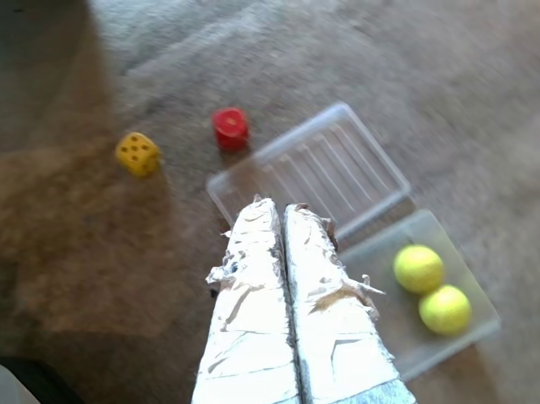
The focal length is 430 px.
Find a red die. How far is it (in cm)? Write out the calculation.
Position in the image: (228, 118)
Opposite edges: (227, 108), (235, 150)
Apparent size = sqrt((235 - 227)^2 + (150 - 108)^2) = 43 px
Physical size: about 6.5 cm
Distance from the camera = focal length * physical size / apparent size = 430 * 6.5 / 43 = 65.0 cm
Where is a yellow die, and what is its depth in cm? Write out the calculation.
Position in the image: (139, 154)
Opposite edges: (123, 138), (155, 170)
Apparent size = sqrt((155 - 123)^2 + (170 - 138)^2) = 45 px
Physical size: about 6.6 cm
Distance from the camera = focal length * physical size / apparent size = 430 * 6.6 / 45 = 63.1 cm
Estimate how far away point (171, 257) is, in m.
0.66
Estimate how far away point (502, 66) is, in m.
0.73
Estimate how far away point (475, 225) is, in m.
0.67
